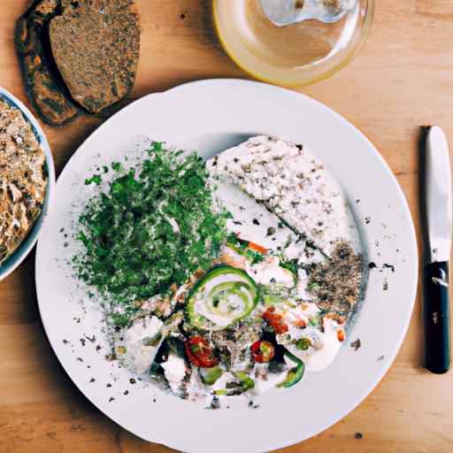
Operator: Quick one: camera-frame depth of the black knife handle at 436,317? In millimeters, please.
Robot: 518 mm.
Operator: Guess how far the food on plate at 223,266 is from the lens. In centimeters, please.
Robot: 50.9 cm.
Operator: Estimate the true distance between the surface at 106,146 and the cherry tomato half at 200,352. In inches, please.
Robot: 6.3 in.
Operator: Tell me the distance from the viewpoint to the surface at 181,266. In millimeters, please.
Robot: 506 mm.
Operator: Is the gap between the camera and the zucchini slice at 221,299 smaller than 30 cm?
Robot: Nope.
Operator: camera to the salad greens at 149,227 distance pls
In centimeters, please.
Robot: 49.4 cm.
